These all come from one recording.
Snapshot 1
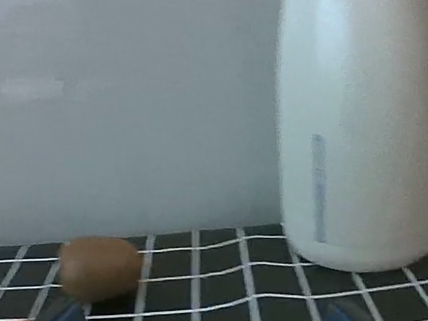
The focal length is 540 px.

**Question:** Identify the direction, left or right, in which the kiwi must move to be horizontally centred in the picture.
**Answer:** right

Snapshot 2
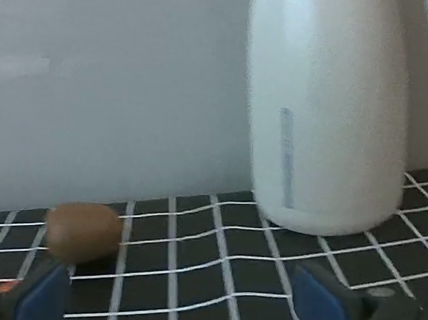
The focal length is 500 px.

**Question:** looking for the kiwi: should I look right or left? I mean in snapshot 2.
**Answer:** left

